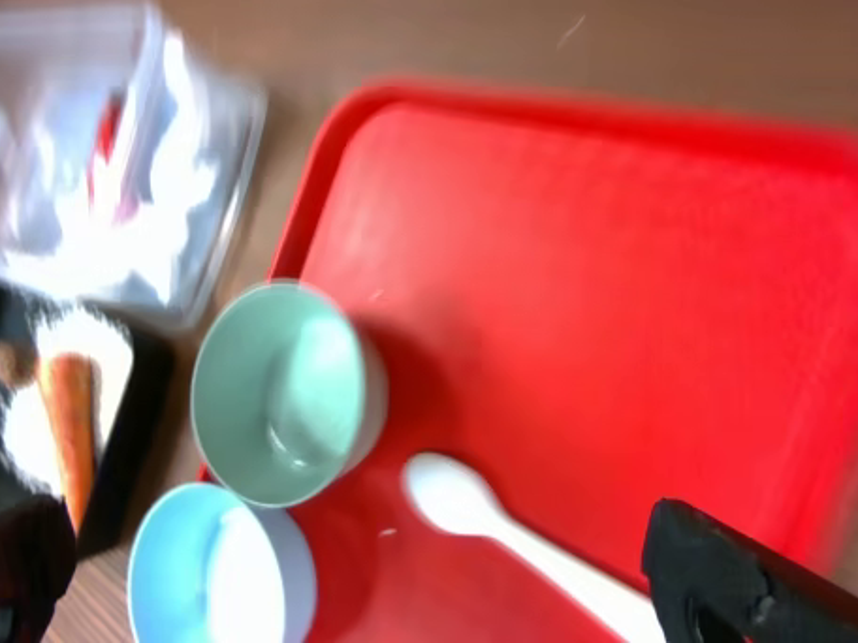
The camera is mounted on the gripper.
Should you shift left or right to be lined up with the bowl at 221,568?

Left.

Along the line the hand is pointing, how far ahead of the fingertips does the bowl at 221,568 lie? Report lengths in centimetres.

20.5 cm.

